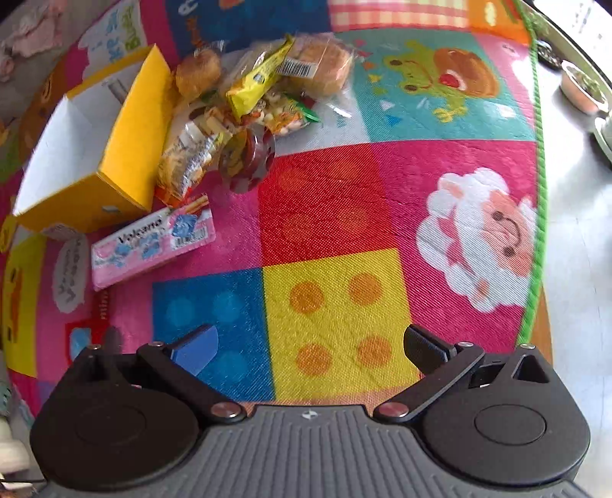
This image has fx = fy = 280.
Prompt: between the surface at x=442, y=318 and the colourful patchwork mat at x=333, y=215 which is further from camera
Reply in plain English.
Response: The colourful patchwork mat at x=333, y=215 is more distant.

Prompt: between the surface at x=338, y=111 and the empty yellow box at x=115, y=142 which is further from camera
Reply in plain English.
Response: The surface at x=338, y=111 is more distant.

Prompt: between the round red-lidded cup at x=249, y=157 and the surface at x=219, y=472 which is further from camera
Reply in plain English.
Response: The round red-lidded cup at x=249, y=157 is more distant.

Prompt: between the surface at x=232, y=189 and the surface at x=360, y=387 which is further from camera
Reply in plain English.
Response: The surface at x=232, y=189 is more distant.

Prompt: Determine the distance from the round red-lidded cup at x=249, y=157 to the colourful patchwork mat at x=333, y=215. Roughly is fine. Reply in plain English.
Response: 73 millimeters

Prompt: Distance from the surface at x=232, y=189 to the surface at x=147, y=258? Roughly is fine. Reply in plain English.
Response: About 82 millimeters, straight-line.

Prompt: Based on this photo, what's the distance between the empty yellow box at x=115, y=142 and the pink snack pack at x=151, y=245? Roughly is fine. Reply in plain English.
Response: Approximately 89 millimeters.

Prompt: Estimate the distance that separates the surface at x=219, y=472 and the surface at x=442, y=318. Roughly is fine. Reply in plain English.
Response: Somewhere around 170 millimeters.

